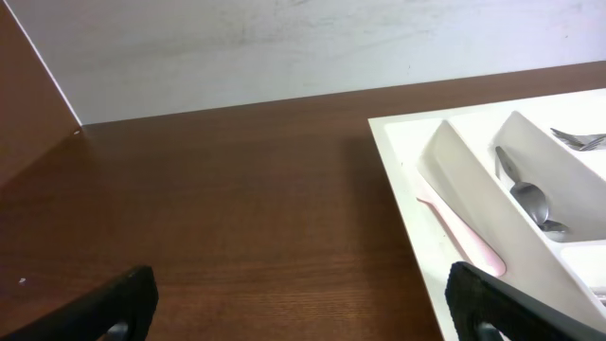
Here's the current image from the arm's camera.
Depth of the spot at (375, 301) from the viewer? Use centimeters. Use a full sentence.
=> Along the camera's viewing axis, the spot at (375, 301) is 25.3 cm out.
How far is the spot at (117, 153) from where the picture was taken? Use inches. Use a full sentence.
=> In this image, the depth of the spot at (117, 153) is roughly 20.9 in.
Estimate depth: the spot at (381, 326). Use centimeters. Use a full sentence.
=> The estimated depth of the spot at (381, 326) from the camera is 23.6 cm.
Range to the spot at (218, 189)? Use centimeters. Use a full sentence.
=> The camera is separated from the spot at (218, 189) by 40.6 cm.
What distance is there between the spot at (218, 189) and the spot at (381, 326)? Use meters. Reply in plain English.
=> Straight-line distance, the spot at (218, 189) to the spot at (381, 326): 0.261 m.
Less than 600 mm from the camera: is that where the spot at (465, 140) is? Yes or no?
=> Yes.
